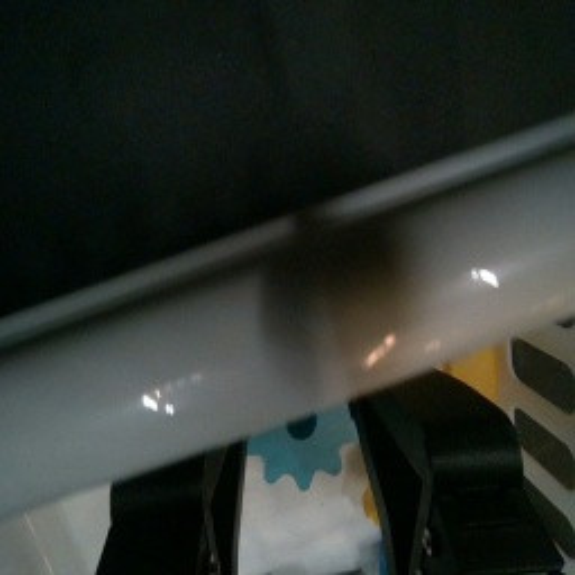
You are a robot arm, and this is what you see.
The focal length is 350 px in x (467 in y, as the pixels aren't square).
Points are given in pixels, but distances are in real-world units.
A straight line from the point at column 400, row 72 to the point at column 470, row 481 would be 4.4 inches long.
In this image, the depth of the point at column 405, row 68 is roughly 5.3 inches.
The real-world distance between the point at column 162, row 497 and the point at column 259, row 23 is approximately 4.7 inches.
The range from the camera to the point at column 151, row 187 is 5.4 inches.
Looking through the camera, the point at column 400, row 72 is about 5.3 inches away.
